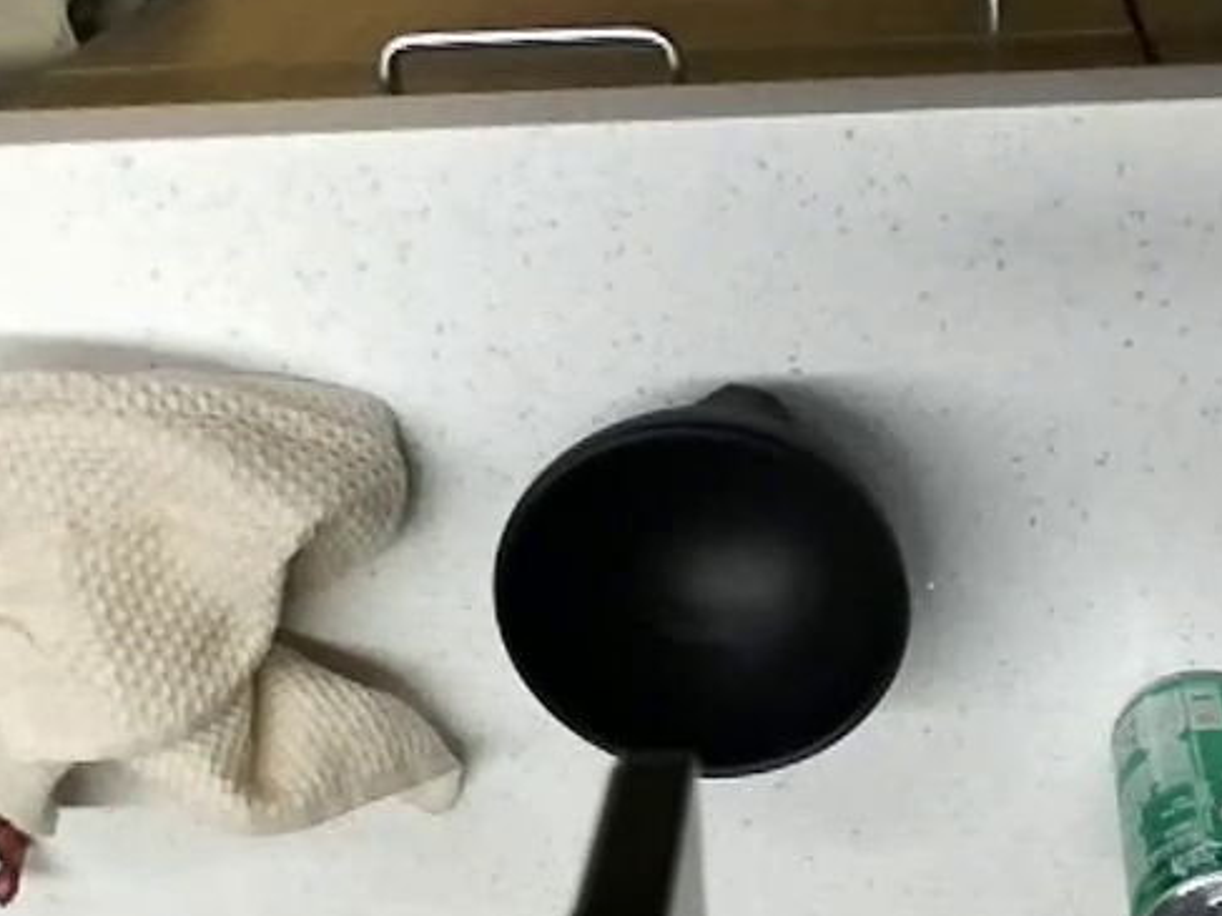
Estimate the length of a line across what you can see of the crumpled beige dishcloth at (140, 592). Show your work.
Physical span: about 13.5 cm
Edge pixels: (104, 366), (175, 802)
Span in the image = sqrt((175 - 104)^2 + (802 - 366)^2) = 442 px
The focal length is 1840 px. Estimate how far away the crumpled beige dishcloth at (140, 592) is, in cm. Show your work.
Distance from the camera = focal length * physical span / span in the image = 1840 * 13.5 / 442 = 56.2 cm
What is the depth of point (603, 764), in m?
0.64
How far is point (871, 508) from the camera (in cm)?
51.6
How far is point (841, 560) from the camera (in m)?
0.55
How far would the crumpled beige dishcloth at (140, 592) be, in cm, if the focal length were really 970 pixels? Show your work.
Distance from the camera = focal length * physical span / span in the image = 970 * 13.5 / 442 = 29.6 cm
